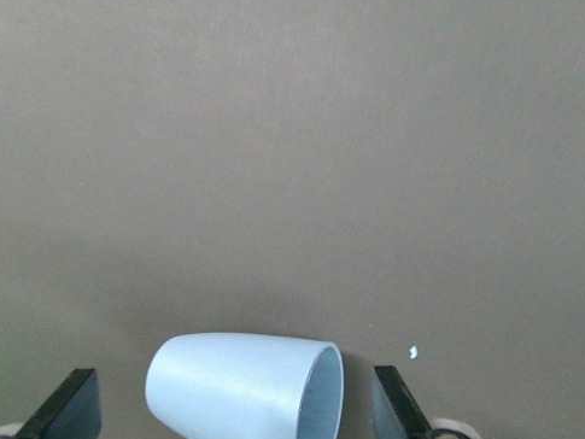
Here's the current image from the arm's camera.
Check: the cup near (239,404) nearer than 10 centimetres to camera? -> No
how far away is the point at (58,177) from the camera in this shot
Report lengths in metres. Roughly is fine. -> ~0.37 metres
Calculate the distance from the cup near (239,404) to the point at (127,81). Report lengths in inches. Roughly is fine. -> ~10 inches
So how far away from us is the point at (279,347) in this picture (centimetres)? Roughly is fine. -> ~26 centimetres
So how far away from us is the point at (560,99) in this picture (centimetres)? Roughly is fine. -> ~26 centimetres
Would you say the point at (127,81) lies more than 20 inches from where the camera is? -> No
